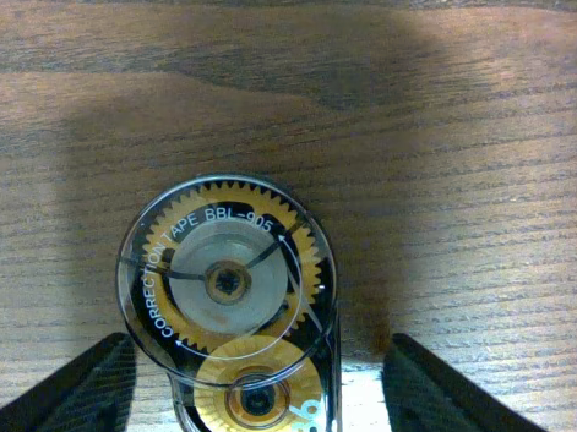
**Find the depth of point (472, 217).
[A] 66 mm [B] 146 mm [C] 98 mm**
C

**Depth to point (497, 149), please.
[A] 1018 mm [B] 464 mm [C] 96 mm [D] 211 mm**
C

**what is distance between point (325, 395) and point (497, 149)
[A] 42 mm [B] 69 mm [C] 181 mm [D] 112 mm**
B

